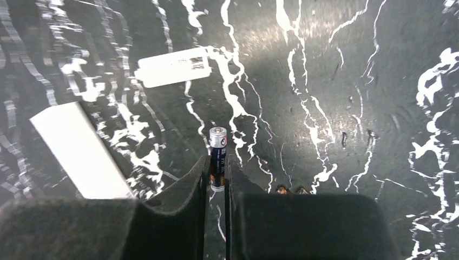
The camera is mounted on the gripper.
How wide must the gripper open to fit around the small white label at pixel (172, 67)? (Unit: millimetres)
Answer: 24 millimetres.
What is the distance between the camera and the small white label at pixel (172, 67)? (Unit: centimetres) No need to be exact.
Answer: 20 centimetres.
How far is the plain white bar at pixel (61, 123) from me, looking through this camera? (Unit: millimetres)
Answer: 196 millimetres.
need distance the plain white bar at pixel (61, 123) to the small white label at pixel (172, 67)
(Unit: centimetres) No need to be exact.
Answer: 10 centimetres.
